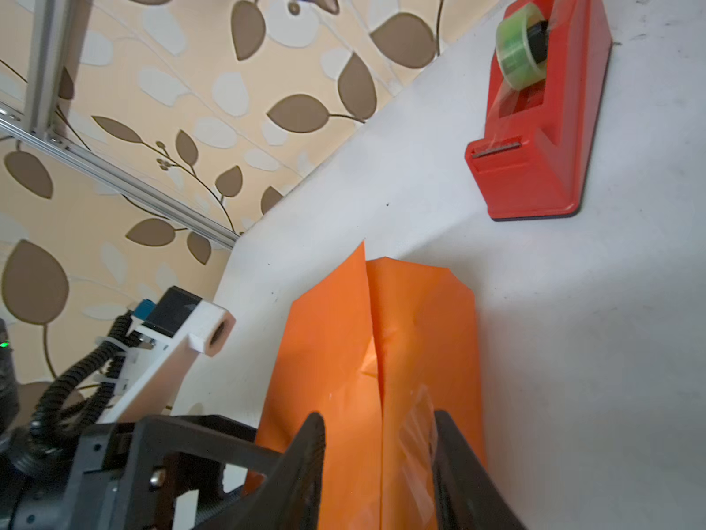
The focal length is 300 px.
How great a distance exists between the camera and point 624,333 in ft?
0.452

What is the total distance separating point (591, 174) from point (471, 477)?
7.91 inches

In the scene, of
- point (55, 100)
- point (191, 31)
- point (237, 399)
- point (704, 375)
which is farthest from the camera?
point (55, 100)

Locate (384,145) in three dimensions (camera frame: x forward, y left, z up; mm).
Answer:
(423, -49, 162)

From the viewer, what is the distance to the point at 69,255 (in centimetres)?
64.0

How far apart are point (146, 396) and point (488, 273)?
23.7cm

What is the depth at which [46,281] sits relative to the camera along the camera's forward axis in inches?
23.86

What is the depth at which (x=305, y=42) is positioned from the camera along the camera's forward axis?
46.5 centimetres

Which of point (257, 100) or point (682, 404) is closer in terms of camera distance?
point (682, 404)

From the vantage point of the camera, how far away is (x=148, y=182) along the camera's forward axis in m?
0.751

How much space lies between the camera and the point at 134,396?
0.189 meters

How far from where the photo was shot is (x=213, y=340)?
223 millimetres

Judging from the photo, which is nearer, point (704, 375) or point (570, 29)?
point (704, 375)

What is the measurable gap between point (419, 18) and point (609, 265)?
0.435 metres

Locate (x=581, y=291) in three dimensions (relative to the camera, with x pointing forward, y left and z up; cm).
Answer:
(16.0, -13.2, -1.4)

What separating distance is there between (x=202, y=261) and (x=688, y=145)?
887 mm

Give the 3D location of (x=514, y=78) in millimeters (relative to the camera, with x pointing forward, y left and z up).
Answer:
(191, -111, 119)

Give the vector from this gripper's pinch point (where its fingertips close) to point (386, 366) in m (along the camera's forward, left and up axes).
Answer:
(0.046, -0.009, 0.003)

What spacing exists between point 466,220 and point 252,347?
0.356 meters

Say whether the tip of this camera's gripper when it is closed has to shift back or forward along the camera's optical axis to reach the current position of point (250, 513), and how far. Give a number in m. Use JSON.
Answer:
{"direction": "back", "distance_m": 0.030}

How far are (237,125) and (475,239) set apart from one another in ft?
1.776

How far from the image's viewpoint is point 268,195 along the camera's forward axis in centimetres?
73.5

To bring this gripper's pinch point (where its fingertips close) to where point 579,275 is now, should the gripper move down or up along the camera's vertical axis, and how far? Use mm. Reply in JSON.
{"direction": "up", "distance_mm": 42}

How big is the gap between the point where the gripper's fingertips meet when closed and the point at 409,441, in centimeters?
4.3

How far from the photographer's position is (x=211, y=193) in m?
0.753

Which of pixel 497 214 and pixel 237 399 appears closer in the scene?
pixel 497 214

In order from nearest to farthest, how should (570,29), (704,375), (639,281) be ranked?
(704,375), (639,281), (570,29)
